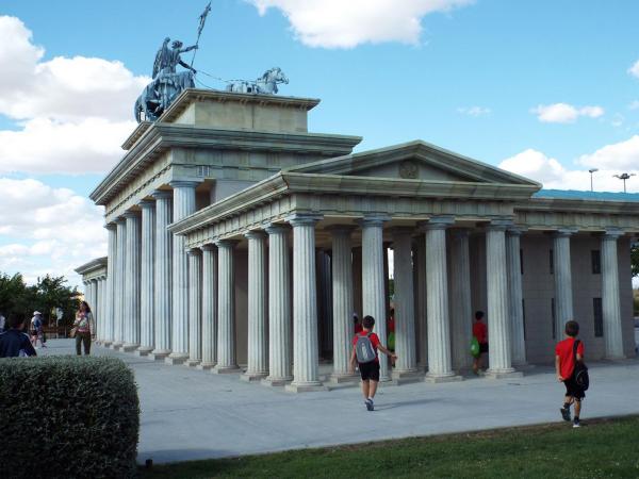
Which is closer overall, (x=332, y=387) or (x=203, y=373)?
(x=332, y=387)

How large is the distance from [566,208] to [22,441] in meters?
20.2

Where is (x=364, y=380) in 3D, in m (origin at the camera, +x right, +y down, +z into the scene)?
(0.92, 2.88, 15.86)

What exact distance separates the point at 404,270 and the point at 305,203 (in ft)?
14.4

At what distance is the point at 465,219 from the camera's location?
21.7 metres

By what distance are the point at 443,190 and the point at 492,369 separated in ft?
17.5

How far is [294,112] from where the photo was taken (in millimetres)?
36375

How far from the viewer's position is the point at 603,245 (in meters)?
26.7

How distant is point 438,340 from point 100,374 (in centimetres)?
1325

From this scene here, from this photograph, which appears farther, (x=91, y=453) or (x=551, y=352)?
(x=551, y=352)

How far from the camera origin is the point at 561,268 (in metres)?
25.3

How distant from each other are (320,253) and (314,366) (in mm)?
13723

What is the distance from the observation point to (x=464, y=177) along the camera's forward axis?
2148cm

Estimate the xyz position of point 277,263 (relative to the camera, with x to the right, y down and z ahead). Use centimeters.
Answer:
(-113, 65, 2094)

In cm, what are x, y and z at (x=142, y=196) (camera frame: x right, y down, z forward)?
(-837, -204, 3669)

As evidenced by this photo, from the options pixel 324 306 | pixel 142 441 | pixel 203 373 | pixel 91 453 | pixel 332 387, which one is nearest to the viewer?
pixel 91 453

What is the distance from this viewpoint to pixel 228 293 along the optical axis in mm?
25516

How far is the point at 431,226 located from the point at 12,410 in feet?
46.6

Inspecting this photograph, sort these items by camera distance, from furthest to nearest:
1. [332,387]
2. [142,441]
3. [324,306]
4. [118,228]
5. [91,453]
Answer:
[118,228] → [324,306] → [332,387] → [142,441] → [91,453]

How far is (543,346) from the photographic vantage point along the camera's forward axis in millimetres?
26438

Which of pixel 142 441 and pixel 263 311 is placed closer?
pixel 142 441

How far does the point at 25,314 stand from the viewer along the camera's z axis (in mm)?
13203

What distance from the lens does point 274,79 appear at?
37969 mm
